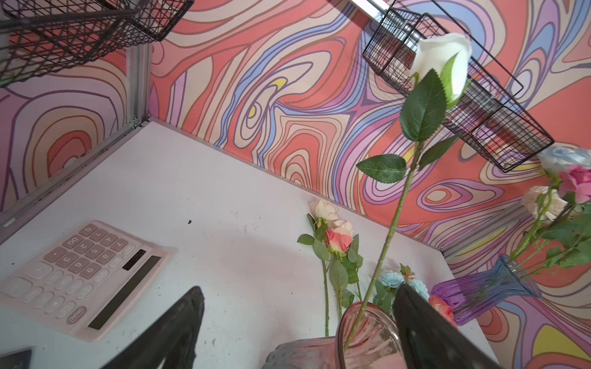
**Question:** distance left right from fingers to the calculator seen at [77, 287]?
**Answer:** Left by 28.3 centimeters.

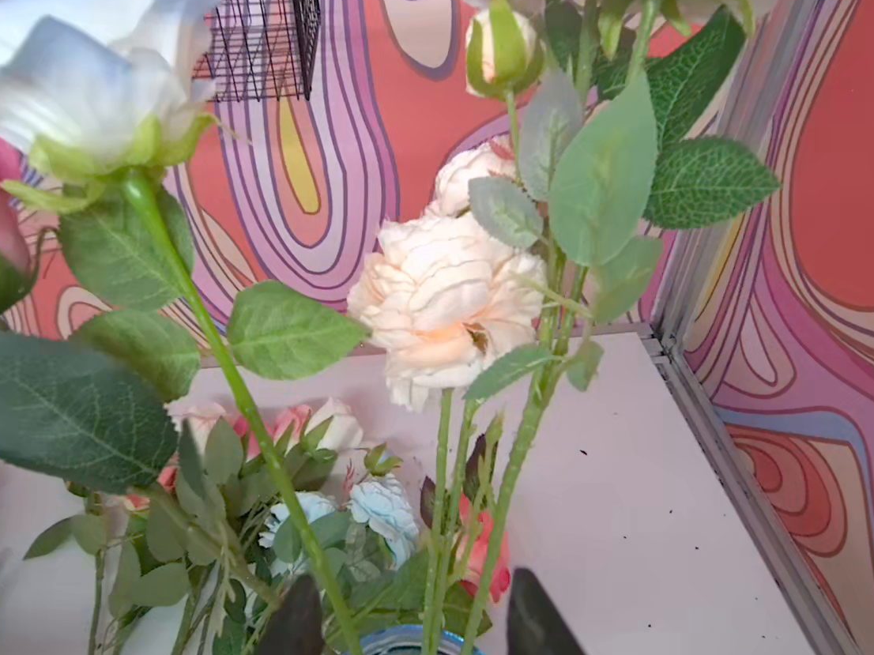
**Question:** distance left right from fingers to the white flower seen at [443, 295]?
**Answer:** Right by 1.4 centimeters.

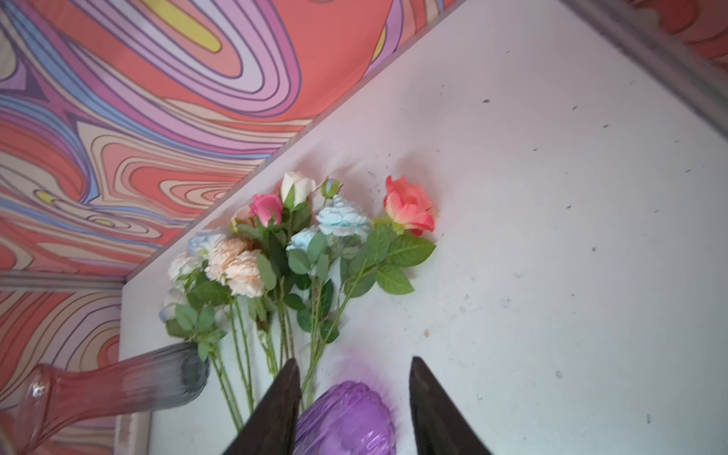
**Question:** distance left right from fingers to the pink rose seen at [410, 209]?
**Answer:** Right by 7.6 centimeters.

